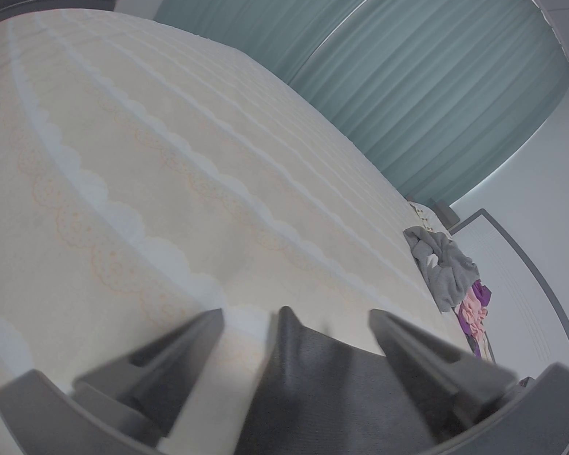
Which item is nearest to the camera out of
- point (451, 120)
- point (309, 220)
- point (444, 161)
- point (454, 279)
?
point (309, 220)

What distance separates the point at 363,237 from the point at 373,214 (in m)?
0.132

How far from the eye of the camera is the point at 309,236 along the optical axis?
0.170 m

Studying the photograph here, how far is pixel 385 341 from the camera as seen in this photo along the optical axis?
7.7 centimetres

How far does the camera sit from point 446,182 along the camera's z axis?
126.4 cm

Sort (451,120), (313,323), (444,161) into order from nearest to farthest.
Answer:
(313,323) < (451,120) < (444,161)

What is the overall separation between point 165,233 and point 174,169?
0.167ft

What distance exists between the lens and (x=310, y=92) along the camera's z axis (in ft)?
3.830

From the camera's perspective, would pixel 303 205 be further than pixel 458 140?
No

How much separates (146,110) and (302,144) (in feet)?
0.828

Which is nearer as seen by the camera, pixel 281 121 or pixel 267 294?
pixel 267 294

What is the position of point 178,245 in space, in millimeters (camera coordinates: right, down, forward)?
(-55, 9, 92)

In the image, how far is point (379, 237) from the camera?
0.964ft

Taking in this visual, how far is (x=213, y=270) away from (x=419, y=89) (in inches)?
64.47

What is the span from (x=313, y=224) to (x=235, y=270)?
102 millimetres

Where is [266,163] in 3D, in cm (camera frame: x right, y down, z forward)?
(-2.0, -6.9, 19.8)

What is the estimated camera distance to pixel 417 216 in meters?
0.987

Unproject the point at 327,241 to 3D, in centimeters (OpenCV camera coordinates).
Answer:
(4.2, 1.4, 18.4)

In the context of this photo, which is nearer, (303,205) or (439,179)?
(303,205)

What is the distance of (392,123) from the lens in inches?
45.23

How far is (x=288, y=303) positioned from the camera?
115 millimetres

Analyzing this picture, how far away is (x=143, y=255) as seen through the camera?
0.255 ft

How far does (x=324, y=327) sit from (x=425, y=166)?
1.686m
